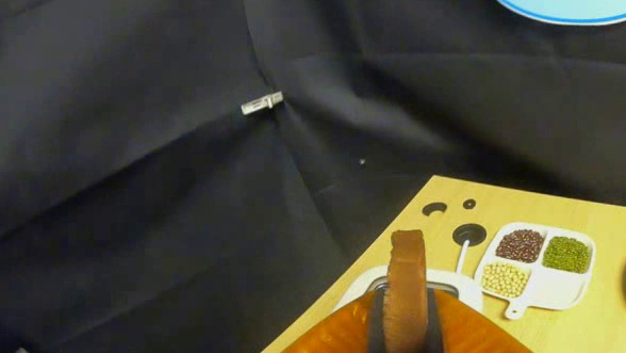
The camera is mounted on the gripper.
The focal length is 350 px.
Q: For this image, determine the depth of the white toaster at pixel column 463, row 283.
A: 0.246 m
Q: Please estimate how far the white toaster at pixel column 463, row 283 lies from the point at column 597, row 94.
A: 0.402 m
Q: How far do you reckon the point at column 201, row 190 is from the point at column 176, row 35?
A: 0.344 m
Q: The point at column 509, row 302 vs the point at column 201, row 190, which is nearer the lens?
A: The point at column 509, row 302
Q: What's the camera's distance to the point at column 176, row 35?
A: 0.592 m
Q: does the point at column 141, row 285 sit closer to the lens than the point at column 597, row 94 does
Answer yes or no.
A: No
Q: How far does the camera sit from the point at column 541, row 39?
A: 0.392 m
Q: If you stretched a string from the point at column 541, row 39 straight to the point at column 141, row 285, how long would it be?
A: 0.858 m
